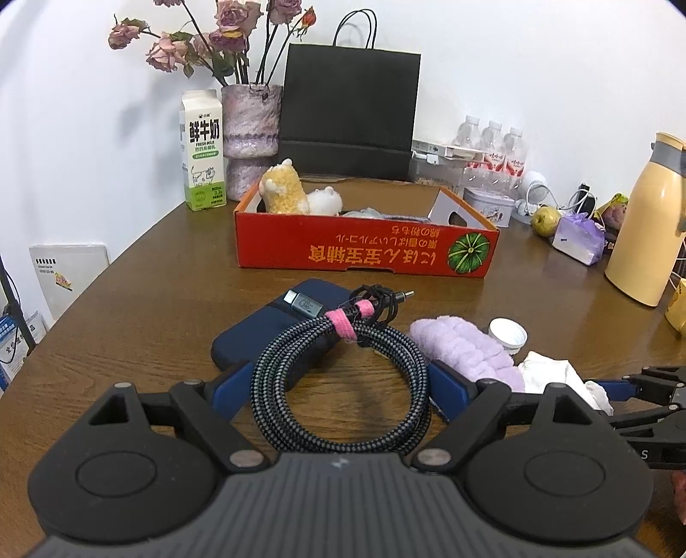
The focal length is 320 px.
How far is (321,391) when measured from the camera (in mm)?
228

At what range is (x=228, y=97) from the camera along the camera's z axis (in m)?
0.497

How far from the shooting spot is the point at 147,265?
1.209ft

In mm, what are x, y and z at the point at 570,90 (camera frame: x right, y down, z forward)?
(604, -517, 563)

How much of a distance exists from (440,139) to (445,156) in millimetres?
152

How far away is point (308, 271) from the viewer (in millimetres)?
380

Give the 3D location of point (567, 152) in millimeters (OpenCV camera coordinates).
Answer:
(612, -363, 654)

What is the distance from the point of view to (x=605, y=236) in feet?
1.907

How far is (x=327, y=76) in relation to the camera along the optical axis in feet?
1.637

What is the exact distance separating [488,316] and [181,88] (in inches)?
30.07

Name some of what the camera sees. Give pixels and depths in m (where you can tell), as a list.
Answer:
- dark blue pouch (274, 331)
- coiled cable (340, 377)
- table (150, 278): 0.342 m
- red box (363, 250): 0.372 m
- purple towel (462, 350): 0.205 m

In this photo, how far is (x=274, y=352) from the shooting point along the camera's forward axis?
0.485 ft

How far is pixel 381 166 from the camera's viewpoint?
584 mm

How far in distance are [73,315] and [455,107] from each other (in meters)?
0.797

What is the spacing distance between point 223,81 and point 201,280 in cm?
40.9

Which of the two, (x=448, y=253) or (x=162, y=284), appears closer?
(x=162, y=284)

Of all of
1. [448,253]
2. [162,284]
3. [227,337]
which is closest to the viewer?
[227,337]

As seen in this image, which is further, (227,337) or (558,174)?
(558,174)
